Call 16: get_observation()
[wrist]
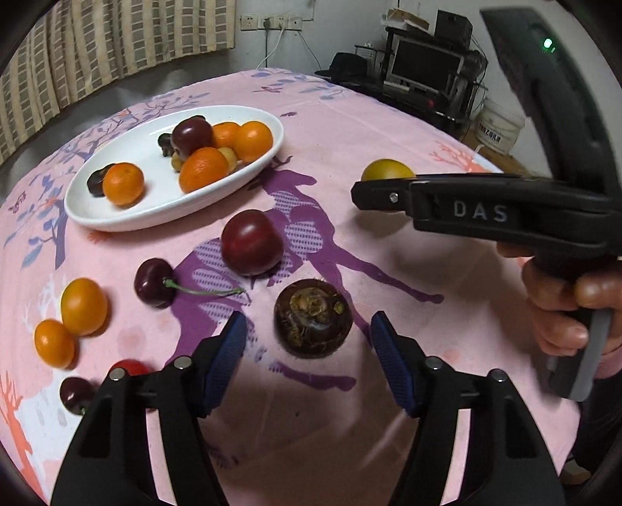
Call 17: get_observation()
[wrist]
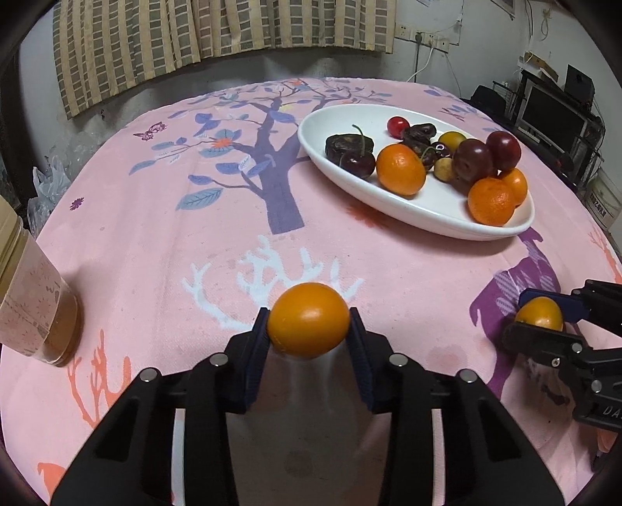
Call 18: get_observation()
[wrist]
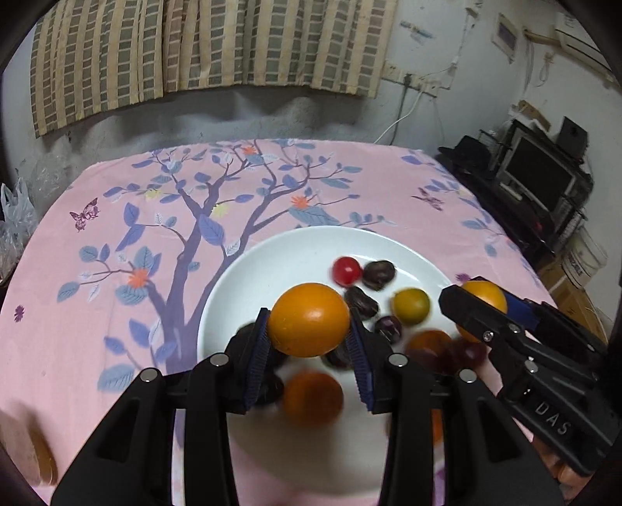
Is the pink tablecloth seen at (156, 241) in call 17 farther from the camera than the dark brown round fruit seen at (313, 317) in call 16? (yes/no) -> yes
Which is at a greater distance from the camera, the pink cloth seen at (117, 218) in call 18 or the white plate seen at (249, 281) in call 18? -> the pink cloth
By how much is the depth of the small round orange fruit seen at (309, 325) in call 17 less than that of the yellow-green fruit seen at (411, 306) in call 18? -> 10.2 centimeters
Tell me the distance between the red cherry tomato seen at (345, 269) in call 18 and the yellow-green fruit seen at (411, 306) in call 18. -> about 7.1 centimeters
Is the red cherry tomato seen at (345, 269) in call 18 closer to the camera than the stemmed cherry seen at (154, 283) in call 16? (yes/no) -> no
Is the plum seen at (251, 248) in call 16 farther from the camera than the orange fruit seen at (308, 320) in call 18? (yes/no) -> yes
